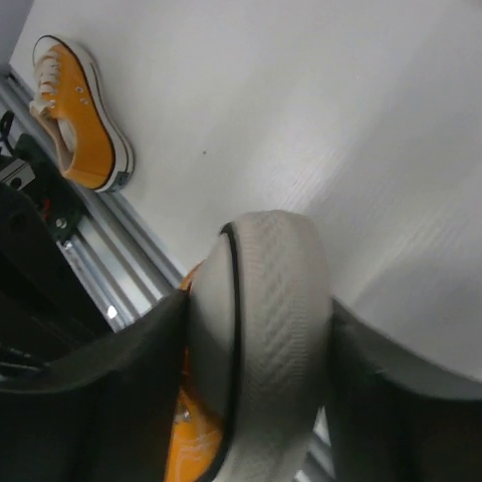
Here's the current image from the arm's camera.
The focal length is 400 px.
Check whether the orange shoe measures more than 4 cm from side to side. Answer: yes
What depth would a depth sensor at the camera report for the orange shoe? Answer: about 43.0 cm
